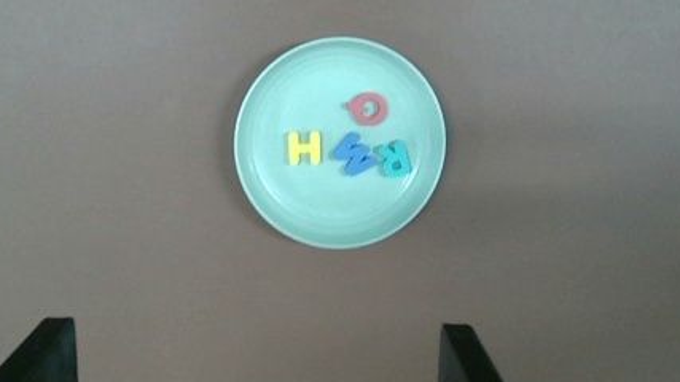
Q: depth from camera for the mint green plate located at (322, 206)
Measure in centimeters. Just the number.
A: 60.5
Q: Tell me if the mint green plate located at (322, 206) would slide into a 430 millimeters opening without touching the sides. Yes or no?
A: yes
